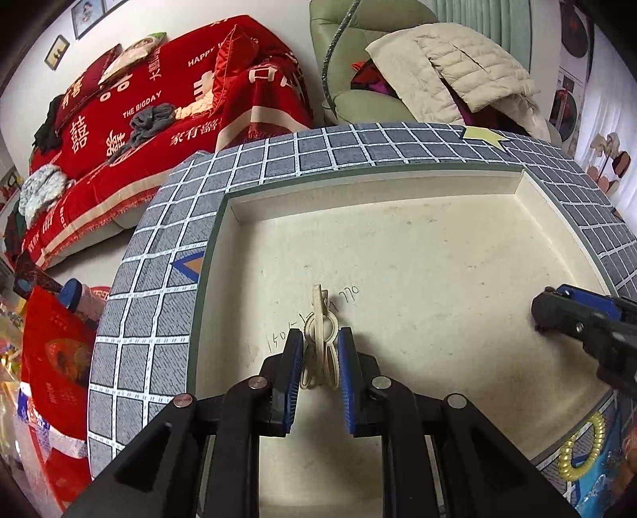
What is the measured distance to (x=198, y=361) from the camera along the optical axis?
0.11 m

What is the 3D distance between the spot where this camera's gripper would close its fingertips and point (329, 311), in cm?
1.6

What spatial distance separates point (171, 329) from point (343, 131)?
1.014 feet

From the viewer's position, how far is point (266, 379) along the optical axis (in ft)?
0.26

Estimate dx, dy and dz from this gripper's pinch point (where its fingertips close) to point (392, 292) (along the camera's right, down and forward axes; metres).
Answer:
(0.045, -0.022, 0.017)

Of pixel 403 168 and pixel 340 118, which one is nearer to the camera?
pixel 403 168

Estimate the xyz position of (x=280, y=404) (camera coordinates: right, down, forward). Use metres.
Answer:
(-0.013, 0.042, 0.069)

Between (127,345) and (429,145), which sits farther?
(429,145)

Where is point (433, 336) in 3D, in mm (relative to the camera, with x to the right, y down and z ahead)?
(64, 36, 127)

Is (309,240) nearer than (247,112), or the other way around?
(309,240)

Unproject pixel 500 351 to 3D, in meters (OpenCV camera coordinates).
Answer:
(0.107, 0.047, 0.113)

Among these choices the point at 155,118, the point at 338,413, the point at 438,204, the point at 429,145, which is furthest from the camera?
the point at 155,118

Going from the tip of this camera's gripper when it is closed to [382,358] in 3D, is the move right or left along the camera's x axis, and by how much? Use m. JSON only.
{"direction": "right", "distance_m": 0.033}

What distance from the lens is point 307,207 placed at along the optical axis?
19.5 cm

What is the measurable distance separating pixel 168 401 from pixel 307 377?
0.10m

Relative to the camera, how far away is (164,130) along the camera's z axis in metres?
0.81

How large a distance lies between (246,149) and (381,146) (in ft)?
0.59

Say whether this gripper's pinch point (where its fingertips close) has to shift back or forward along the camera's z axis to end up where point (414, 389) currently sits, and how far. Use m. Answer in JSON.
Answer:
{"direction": "back", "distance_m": 0.019}

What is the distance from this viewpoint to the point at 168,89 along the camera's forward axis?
88.7 cm

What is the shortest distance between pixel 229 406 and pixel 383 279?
0.389 feet

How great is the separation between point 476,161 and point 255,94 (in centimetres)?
67.0

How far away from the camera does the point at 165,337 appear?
0.15m

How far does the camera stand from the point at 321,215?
19.5 cm

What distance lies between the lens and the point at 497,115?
17.31 inches

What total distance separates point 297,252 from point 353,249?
4.0 cm

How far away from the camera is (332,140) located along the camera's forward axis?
11.12 inches

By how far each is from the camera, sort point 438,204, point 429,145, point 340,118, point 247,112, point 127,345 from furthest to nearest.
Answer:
1. point 247,112
2. point 340,118
3. point 429,145
4. point 438,204
5. point 127,345
